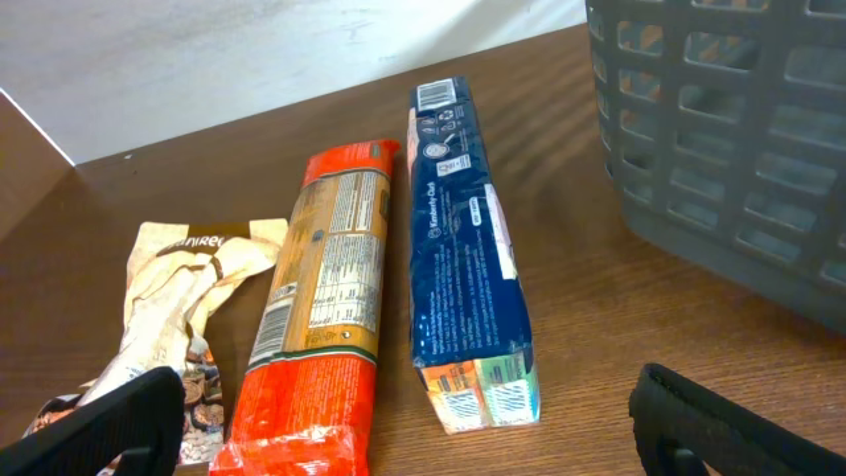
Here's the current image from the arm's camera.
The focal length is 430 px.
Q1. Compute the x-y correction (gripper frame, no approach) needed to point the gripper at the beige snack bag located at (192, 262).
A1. left by 0.187 m and down by 0.096 m

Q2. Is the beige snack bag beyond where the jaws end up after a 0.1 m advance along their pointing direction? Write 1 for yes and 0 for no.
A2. 1

